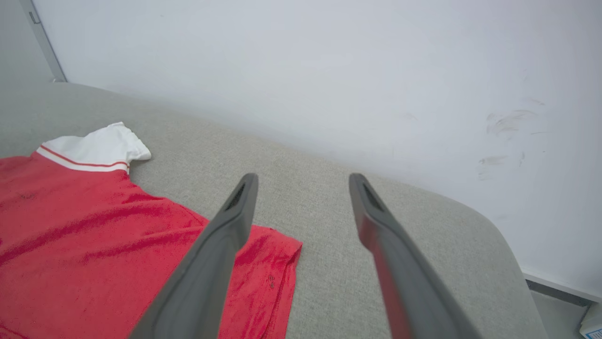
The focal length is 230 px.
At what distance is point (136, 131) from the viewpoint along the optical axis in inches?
16.52

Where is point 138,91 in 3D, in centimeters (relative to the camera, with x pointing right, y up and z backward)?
(-53.3, 25.0, -75.2)

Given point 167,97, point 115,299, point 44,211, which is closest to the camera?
point 115,299

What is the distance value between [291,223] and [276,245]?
0.052 meters

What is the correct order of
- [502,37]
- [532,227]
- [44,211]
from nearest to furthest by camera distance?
[44,211] → [502,37] → [532,227]

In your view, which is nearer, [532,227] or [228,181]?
[228,181]

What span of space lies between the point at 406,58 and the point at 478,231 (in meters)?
0.343

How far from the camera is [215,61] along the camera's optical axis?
0.598 metres

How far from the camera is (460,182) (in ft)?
1.816

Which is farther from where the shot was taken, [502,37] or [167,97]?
[167,97]

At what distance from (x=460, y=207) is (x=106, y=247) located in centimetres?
52.1

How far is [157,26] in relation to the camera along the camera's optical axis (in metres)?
0.599

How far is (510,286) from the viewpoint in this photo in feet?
0.952

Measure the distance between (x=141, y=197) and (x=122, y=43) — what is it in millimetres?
650

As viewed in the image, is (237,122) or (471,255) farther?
(237,122)

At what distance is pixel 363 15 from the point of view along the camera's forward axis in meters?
0.441

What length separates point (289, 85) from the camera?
567 mm

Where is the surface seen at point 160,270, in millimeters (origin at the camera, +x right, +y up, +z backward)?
(-141, -105, -229)

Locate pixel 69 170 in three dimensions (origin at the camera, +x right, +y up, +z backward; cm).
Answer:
(-32.7, -0.5, -31.5)

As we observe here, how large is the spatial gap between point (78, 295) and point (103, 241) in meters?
0.056

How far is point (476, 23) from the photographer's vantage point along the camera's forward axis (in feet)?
1.282

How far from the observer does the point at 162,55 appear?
0.645 m

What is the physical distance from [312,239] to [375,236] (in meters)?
0.222
